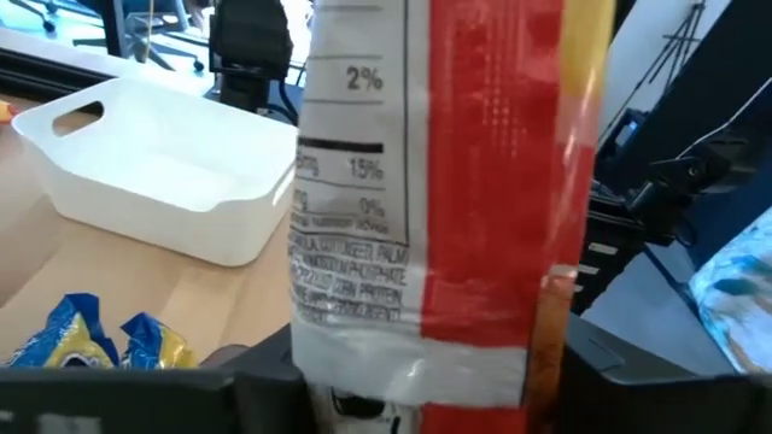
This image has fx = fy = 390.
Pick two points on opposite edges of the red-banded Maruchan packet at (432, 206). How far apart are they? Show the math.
Actual size ≈ 4.4 cm
Opposite edges: (295, 190), (583, 225)
Size in pixels = √((583 − 295)² + (225 − 190)²) = 290 px
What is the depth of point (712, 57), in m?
2.219
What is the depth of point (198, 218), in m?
0.304
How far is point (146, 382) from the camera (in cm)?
3.5
